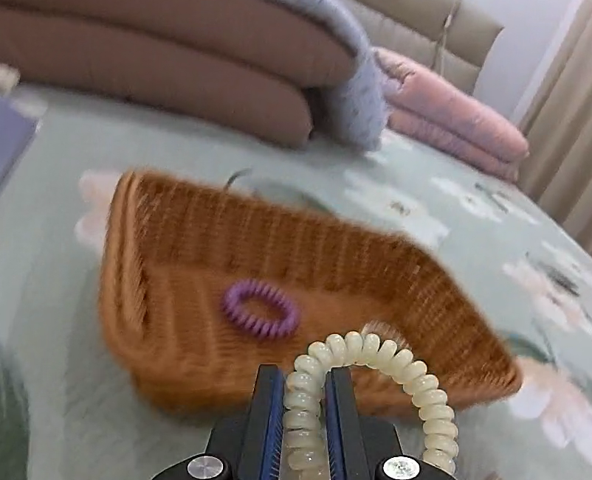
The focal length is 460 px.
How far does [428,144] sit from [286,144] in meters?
0.838

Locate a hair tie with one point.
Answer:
[260,307]

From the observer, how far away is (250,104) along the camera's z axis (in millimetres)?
680

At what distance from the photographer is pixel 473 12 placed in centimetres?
182.6

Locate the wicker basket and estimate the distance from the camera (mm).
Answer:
(185,316), 288 mm

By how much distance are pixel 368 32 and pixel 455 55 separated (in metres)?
0.463

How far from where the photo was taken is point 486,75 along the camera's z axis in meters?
2.157

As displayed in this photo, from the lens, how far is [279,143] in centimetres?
73.5

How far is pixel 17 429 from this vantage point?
182 millimetres

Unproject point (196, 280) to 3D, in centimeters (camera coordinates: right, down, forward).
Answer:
(-7.3, 3.0, 33.1)

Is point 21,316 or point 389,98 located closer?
point 21,316

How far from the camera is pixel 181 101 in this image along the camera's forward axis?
0.643 metres

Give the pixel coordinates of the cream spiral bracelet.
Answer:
[367, 383]

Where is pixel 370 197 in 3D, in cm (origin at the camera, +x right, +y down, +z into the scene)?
(11.6, -6.7, 70.3)

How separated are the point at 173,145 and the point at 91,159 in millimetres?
138

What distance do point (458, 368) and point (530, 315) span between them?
1.035 feet

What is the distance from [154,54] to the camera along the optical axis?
0.593 metres

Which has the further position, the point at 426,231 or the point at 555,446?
the point at 426,231

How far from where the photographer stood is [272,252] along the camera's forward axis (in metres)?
0.372

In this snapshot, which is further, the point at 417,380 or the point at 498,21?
the point at 498,21
